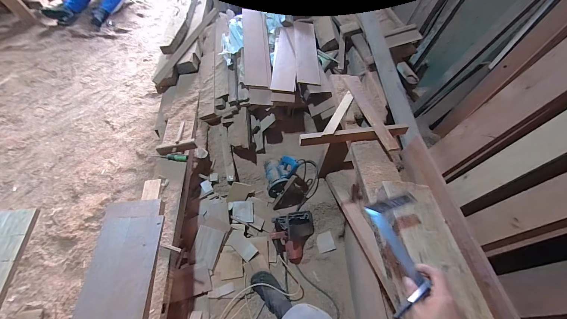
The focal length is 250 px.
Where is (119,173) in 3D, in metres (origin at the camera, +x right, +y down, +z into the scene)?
(-0.973, 0.081, 1.456)

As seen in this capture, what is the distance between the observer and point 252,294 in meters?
1.20

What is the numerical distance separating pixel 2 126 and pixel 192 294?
156.1 cm

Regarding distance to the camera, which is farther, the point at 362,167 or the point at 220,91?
the point at 220,91

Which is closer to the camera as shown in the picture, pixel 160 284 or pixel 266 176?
pixel 160 284

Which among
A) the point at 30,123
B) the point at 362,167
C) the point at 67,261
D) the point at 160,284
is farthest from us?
the point at 30,123

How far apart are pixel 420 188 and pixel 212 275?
1016 mm

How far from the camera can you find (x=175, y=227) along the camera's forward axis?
103.7 centimetres

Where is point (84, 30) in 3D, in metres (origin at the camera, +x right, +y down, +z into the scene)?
(-1.601, -1.035, 1.974)

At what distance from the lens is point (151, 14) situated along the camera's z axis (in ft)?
7.23

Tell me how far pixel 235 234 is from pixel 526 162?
116.9 centimetres

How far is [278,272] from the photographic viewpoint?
4.153 ft

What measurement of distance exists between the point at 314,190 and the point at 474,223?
2.438 ft

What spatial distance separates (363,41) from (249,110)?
76.1cm

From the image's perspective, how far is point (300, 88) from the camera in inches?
54.66

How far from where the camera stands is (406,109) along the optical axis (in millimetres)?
1036

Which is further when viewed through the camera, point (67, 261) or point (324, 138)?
point (67, 261)

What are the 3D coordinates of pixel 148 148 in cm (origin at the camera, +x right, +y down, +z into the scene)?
(-84.2, -6.9, 153.5)

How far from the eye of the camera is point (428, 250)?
59.1 centimetres

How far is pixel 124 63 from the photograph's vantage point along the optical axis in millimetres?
1917

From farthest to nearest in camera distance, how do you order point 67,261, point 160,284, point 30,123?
point 30,123 > point 67,261 > point 160,284

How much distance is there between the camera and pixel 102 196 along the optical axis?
1.38m

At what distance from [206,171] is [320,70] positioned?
2.774ft
